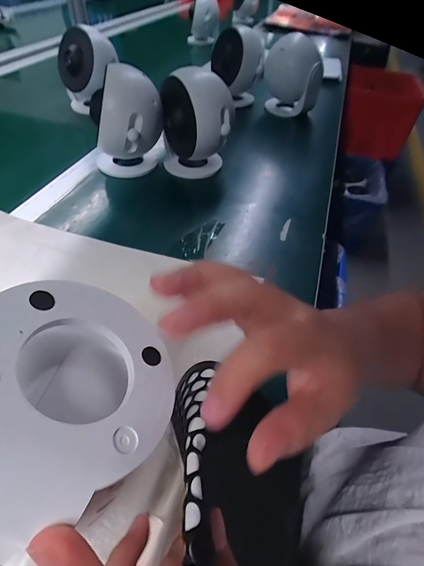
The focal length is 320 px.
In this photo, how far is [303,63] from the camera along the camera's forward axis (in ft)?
1.882

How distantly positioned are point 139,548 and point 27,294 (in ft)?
0.425

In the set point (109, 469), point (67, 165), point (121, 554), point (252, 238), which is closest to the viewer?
point (109, 469)

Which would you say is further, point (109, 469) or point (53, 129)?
point (53, 129)

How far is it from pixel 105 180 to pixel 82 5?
2.627 ft

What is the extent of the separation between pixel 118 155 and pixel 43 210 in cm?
12.6

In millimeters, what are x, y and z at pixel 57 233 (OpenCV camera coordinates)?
(-181, -58, 376)

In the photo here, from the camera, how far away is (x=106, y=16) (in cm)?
145.3

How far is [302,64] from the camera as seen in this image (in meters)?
0.577

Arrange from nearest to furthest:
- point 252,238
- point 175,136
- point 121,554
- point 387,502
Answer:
point 121,554 < point 387,502 < point 252,238 < point 175,136

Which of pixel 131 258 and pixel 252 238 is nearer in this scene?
pixel 131 258

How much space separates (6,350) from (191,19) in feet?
3.880

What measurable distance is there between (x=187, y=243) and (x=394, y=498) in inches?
11.61

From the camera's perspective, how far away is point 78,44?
562 millimetres

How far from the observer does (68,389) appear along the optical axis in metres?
0.146

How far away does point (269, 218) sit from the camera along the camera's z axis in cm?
42.9

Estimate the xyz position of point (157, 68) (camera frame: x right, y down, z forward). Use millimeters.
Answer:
(-203, -800, 1204)

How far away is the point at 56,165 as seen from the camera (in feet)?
1.691

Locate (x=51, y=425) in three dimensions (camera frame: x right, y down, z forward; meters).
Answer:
(-0.060, 0.053, 0.120)

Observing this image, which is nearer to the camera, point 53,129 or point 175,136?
point 175,136

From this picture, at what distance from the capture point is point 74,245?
369 mm

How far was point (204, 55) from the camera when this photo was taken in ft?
3.380

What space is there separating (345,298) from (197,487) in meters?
0.891
